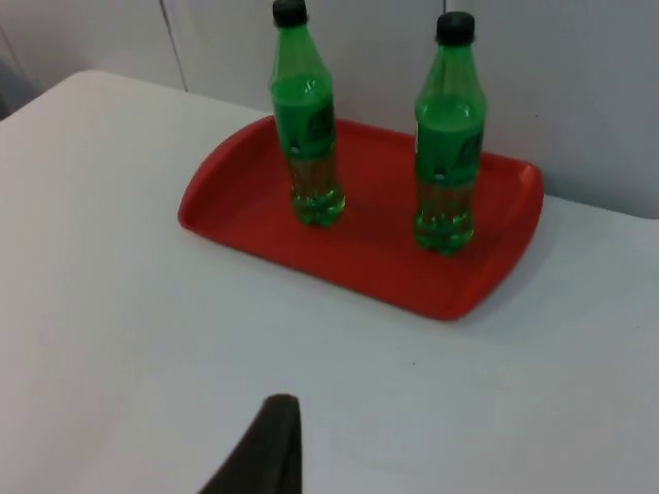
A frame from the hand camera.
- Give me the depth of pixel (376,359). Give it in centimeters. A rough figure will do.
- Pixel (376,359) sits about 57 cm away.
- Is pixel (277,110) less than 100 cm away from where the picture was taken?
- Yes.
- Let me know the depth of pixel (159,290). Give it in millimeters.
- Approximately 658 mm.
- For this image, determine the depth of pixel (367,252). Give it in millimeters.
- Approximately 657 mm.
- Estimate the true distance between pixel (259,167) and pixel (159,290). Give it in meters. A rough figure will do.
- roughly 0.22 m
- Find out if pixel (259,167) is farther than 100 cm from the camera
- No.
